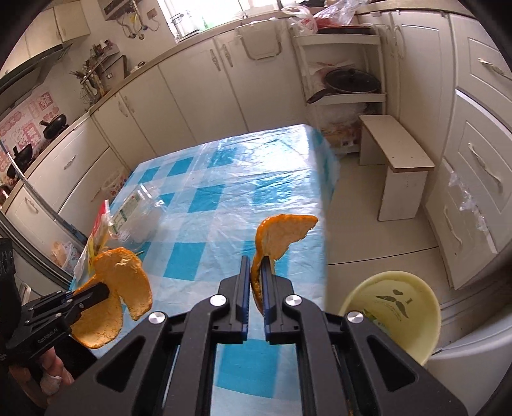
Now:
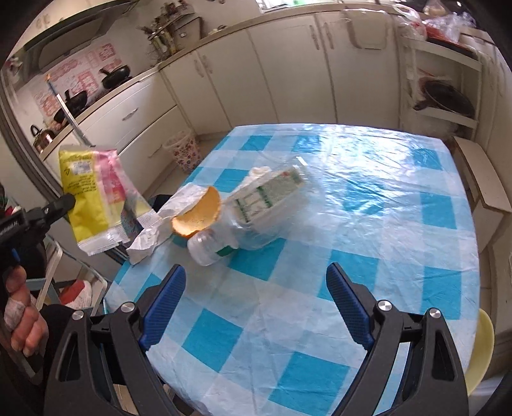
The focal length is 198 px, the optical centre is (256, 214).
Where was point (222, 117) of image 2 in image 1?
[150, 151]
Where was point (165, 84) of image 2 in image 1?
[97, 128]
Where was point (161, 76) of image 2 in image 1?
[93, 121]
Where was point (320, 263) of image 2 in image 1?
[167, 252]
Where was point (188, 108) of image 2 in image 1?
[119, 147]
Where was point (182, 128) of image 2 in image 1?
[116, 168]
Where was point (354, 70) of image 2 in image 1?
[255, 81]
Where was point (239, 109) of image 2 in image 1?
[162, 141]
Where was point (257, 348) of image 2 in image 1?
hidden
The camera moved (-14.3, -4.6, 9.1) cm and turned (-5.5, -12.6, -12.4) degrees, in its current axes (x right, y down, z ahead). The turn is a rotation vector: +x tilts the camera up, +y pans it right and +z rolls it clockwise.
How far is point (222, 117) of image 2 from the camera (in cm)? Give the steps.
In image 1: (150, 151)
Lens distortion: too large to triangulate
Depth by eye ≈ 126.5 cm
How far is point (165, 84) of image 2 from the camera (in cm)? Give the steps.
In image 1: (97, 128)
Lens distortion: too large to triangulate
Depth by eye ≈ 111.7 cm
